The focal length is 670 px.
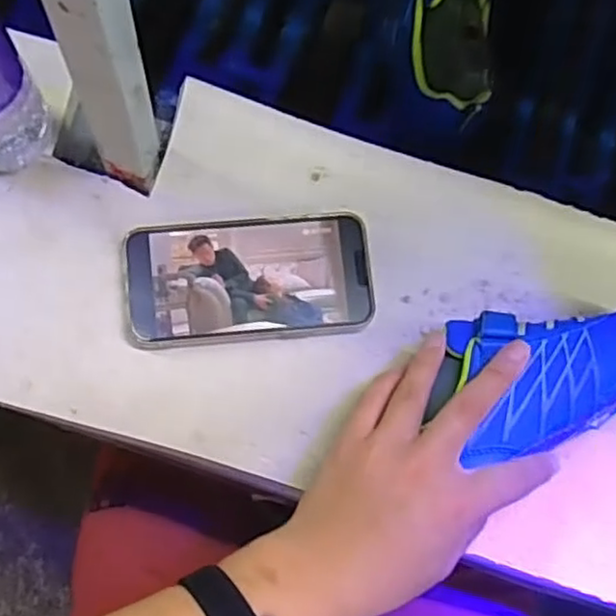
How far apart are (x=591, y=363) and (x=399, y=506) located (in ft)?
0.458

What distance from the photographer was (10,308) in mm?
438

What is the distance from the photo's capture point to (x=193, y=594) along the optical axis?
12.78 inches

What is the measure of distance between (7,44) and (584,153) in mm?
458

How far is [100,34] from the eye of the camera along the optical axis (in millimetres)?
342

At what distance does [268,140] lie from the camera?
0.496 meters

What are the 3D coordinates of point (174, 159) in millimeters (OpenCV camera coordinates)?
(-94, -99, 482)

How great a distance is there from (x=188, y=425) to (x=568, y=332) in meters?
0.240

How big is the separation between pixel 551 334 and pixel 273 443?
18.3 cm

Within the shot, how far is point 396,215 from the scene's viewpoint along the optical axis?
48.7 centimetres

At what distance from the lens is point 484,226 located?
495 millimetres

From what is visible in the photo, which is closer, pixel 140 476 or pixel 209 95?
pixel 209 95

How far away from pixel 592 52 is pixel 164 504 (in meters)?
0.543

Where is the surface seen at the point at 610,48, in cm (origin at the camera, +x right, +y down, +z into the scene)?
(26.2, -21.8, 64.5)

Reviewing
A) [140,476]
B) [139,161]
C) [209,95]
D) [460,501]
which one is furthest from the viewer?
[140,476]

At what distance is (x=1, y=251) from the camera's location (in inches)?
17.68

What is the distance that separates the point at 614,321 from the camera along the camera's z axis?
0.399 m

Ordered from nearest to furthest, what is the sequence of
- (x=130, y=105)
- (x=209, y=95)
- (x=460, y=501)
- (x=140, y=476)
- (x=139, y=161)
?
(x=460, y=501)
(x=130, y=105)
(x=139, y=161)
(x=209, y=95)
(x=140, y=476)

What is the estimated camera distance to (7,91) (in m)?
0.408

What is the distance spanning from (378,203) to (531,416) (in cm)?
18.8

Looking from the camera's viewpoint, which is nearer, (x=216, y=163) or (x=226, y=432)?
(x=226, y=432)

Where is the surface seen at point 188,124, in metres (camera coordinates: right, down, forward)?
(-0.084, -0.123, 0.488)

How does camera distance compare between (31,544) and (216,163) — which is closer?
(216,163)
